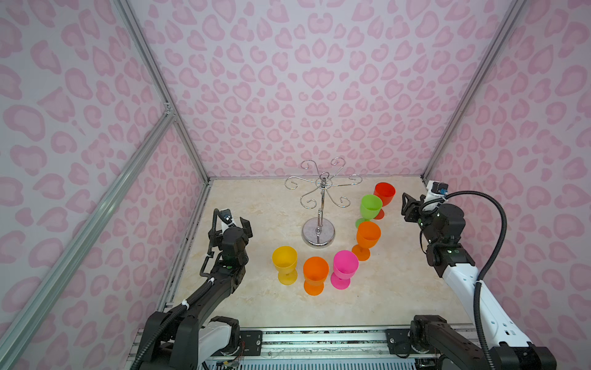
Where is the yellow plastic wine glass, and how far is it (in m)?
(285, 261), 0.832 m
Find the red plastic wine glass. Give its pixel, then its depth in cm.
(386, 191), 95.7 cm
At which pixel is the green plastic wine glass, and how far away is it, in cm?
(371, 205), 96.8 cm
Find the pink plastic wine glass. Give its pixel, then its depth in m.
(346, 264), 0.784 m
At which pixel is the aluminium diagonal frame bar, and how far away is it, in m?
(167, 117), 0.899 m
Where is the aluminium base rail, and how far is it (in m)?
(343, 345), 0.754 m
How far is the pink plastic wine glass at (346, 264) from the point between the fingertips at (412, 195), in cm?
32.4
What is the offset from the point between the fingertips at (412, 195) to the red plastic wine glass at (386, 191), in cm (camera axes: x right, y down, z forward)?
-2.3, -1.7, 17.9
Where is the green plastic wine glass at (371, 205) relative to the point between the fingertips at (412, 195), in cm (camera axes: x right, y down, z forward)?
-8.1, 4.2, 19.0
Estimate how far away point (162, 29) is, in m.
0.76
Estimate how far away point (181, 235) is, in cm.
105.1
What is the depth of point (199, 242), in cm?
100.5
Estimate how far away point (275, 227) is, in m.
1.04
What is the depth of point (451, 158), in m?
1.07
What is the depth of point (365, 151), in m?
1.15
